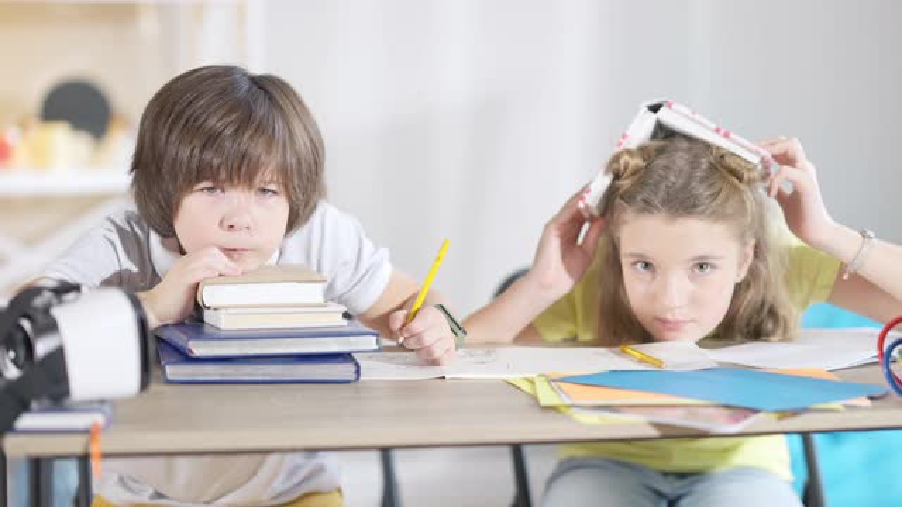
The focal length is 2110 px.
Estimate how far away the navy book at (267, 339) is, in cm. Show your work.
Edges: (160, 339), (378, 336)
Actual size ≈ 19.2 cm
Size in the image = √((378 - 160)² + (339 - 336)²) = 218 px
Distance from the camera = focal length × actual size / size in the image = 2110 × 19.2 / 218 = 185.8 cm
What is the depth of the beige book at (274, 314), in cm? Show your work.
Edges: (203, 321), (344, 314)
Actual size ≈ 12.6 cm
Size in the image = √((344 - 203)² + (321 - 314)²) = 141 px
Distance from the camera = focal length × actual size / size in the image = 2110 × 12.6 / 141 = 188.6 cm
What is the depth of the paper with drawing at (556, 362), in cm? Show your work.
Edges: (360, 364), (710, 357)
Actual size ≈ 32.8 cm
Size in the image = √((710 - 360)² + (364 - 357)²) = 350 px
Distance from the camera = focal length × actual size / size in the image = 2110 × 32.8 / 350 = 197.7 cm
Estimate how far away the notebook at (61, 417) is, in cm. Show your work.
Edges: (14, 421), (112, 416)
Actual size ≈ 7.8 cm
Size in the image = √((112 - 14)² + (421 - 416)²) = 98 px
Distance from the camera = focal length × actual size / size in the image = 2110 × 7.8 / 98 = 167.9 cm
